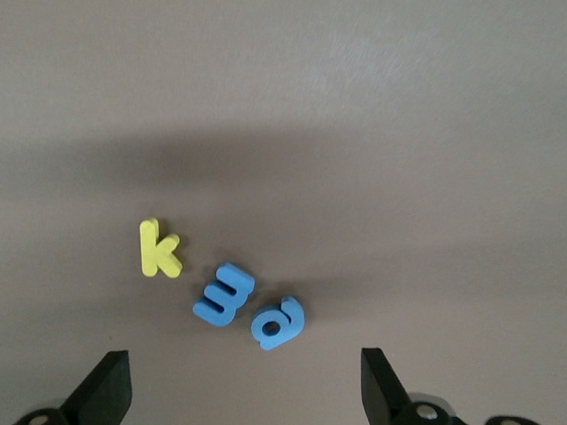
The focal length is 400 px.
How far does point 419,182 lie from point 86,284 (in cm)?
20.5

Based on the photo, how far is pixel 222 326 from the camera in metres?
0.243

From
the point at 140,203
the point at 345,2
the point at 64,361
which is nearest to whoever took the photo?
the point at 345,2

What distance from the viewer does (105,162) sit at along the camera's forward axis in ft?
0.709

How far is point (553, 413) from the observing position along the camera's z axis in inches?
10.28

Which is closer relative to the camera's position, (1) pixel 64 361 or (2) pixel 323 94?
(2) pixel 323 94

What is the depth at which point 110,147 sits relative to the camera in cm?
21.4

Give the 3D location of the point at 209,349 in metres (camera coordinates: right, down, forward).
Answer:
(-0.047, 0.086, 0.246)

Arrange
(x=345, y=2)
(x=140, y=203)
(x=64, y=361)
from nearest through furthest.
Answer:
1. (x=345, y=2)
2. (x=140, y=203)
3. (x=64, y=361)

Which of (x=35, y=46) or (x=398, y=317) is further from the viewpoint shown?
(x=398, y=317)

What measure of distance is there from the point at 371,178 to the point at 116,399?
0.161 metres

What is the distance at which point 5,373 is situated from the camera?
24.9 cm

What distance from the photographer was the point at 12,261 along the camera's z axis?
0.230 metres

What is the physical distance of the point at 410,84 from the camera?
20.8 centimetres

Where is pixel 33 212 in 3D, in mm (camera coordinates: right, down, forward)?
(-145, 0, 223)

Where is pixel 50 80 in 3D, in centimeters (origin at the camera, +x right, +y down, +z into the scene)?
(-12.4, -7.1, 20.5)

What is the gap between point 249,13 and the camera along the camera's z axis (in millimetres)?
198

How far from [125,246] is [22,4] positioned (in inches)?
5.35

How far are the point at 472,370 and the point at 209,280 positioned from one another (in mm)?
176

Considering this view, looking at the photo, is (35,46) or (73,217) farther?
(73,217)

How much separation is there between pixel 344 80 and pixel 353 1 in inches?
1.48

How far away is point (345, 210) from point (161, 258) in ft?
0.354

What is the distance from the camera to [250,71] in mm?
205
